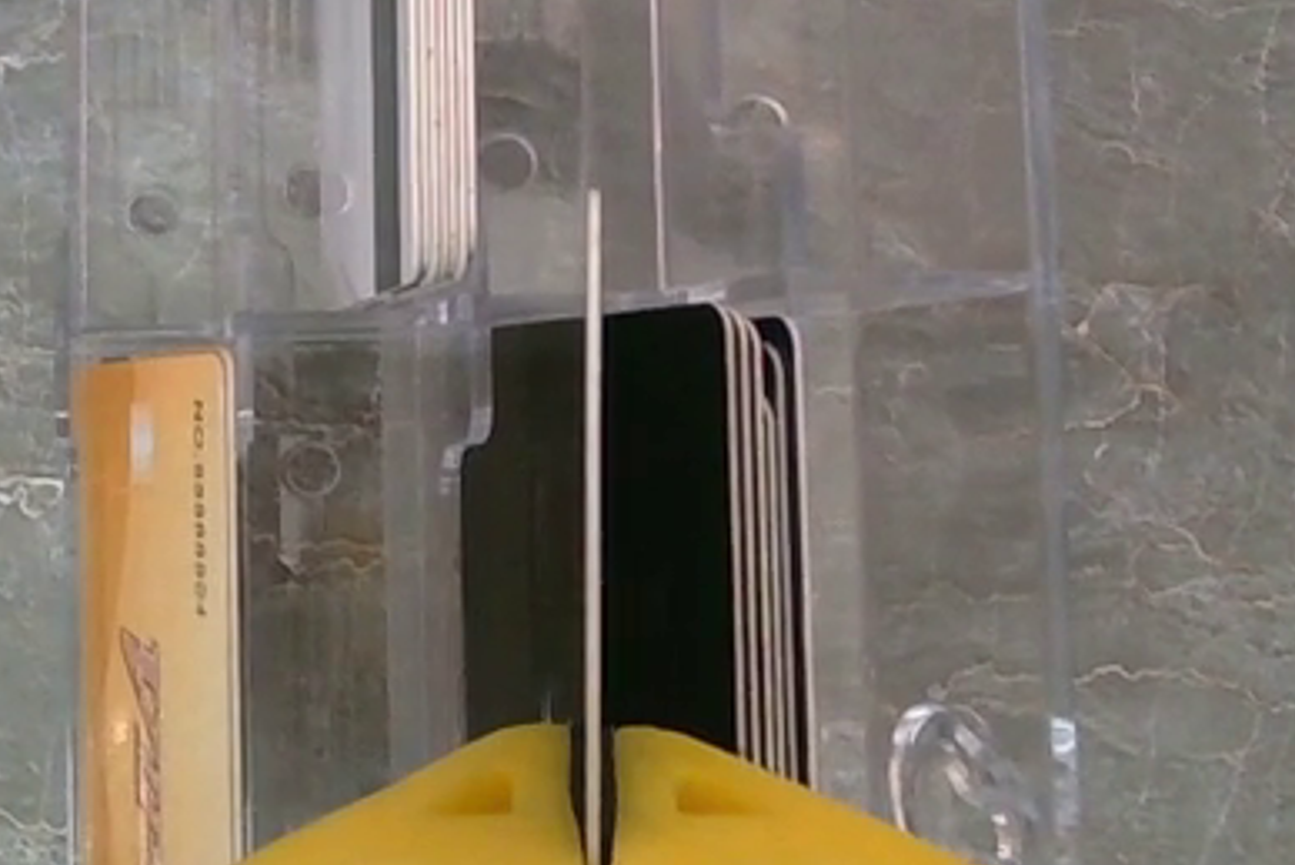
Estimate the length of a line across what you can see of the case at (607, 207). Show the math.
True span: about 15.3 cm
Opposite edges: (74, 222), (1048, 196)
Span in the image = sqrt((1048 - 74)^2 + (222 - 196)^2) = 974 px
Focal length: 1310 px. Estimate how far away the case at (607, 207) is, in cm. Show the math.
Distance from the camera = focal length * true span / span in the image = 1310 * 15.3 / 974 = 20.6 cm
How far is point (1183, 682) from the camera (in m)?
0.214
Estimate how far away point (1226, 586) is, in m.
0.216
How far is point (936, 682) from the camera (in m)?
0.208
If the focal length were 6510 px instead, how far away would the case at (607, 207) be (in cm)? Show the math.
Distance from the camera = focal length * true span / span in the image = 6510 * 15.3 / 974 = 102.3 cm
